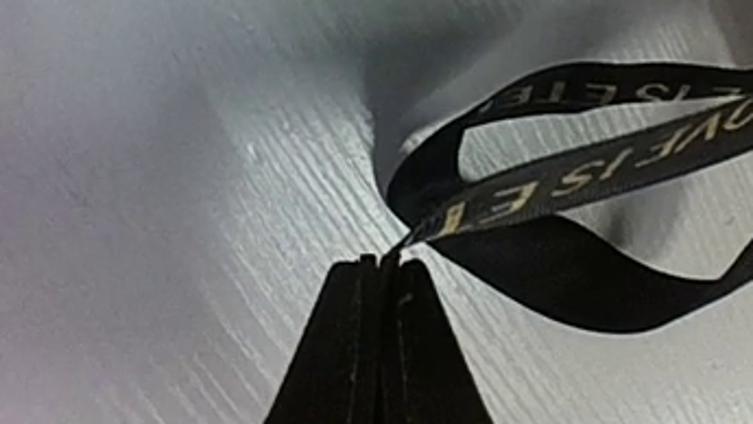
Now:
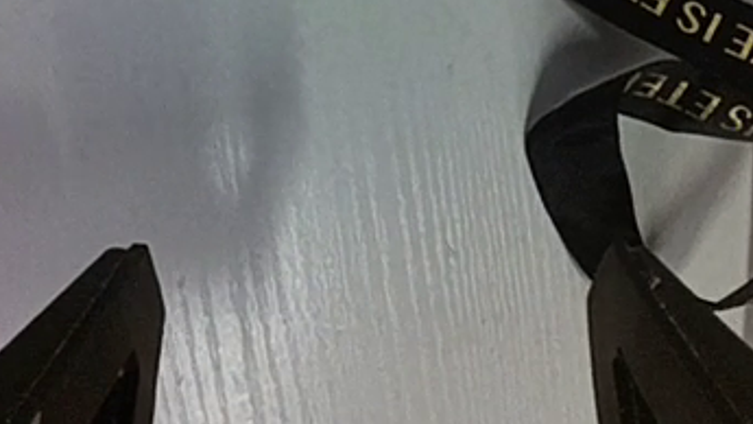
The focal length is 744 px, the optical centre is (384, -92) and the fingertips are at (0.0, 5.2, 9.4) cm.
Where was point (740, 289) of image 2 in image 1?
[734, 265]
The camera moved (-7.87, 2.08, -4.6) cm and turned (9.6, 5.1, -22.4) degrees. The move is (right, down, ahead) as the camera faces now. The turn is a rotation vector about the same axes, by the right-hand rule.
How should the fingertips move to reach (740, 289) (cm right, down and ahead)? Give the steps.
Match in image 1: (734, 265)
Lens distortion: too large to triangulate
Estimated depth ≈ 17.9 cm
Right of the camera ≈ 10.3 cm
Down from the camera ≈ 11.0 cm
From the fingertips = (right, down, depth) - fingertips = (10.3, 11.0, 17.9) - (0.0, 5.2, 9.4) = (10.3, 5.8, 8.5) cm
Between the fingers? no
